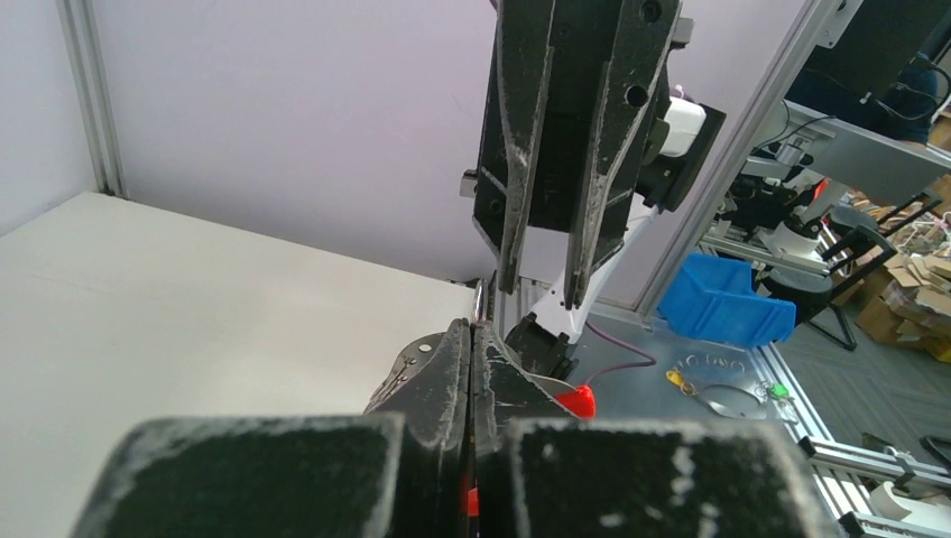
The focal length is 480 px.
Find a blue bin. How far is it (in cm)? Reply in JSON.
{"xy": [714, 311], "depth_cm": 87.8}
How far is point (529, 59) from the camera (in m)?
0.18
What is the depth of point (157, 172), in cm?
87.1
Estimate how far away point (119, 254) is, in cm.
72.7
